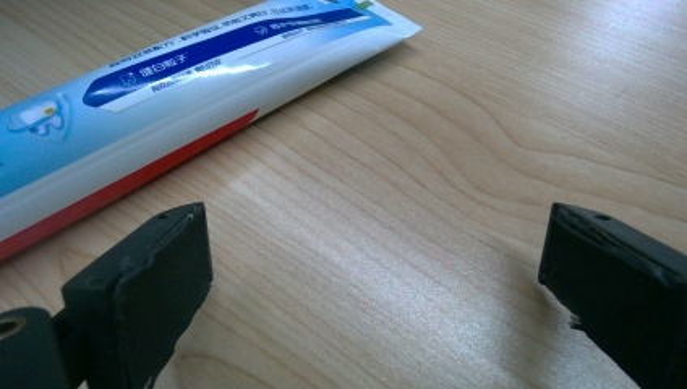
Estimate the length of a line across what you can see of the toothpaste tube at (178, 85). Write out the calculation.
Physical size ~ 3.7 cm
Endpoints: (157, 44), (209, 143)
Size in the image = sqrt((209 - 157)**2 + (143 - 44)**2) = 112 px
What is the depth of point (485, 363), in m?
0.09
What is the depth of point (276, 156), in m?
0.13
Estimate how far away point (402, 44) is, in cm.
15.7
